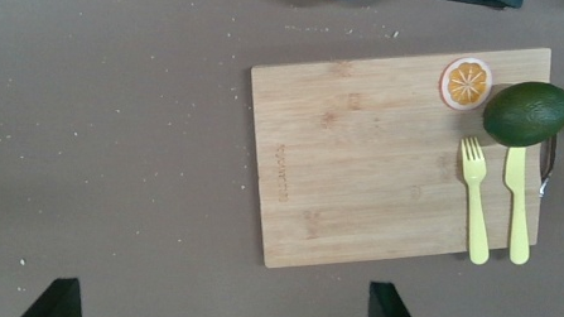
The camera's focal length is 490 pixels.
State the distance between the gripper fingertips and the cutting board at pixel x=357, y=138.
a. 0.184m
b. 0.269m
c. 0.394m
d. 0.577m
c
